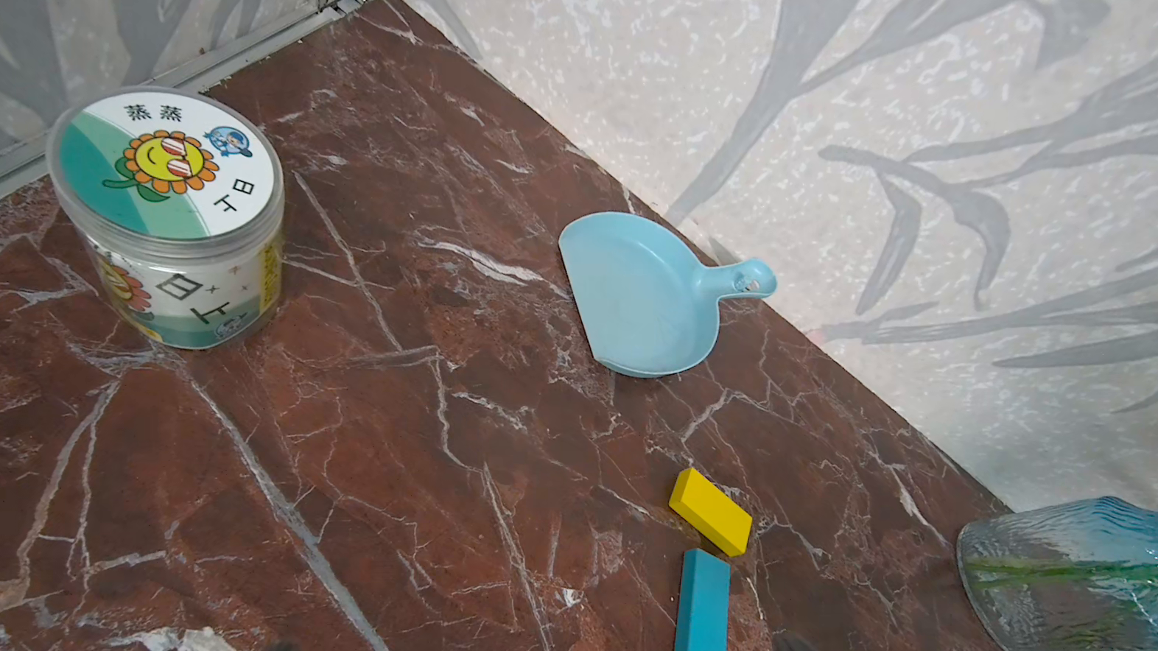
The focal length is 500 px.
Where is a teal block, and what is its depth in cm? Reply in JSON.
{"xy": [700, 643], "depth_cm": 31.1}
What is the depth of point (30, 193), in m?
0.264
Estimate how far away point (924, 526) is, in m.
0.485
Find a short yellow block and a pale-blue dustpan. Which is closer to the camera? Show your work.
Short yellow block: at (700, 502), depth ≈ 35.7 cm
Pale-blue dustpan: at (647, 290), depth ≈ 44.1 cm
Comparison: 35.7 < 44.1
Answer: short yellow block
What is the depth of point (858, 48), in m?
0.374
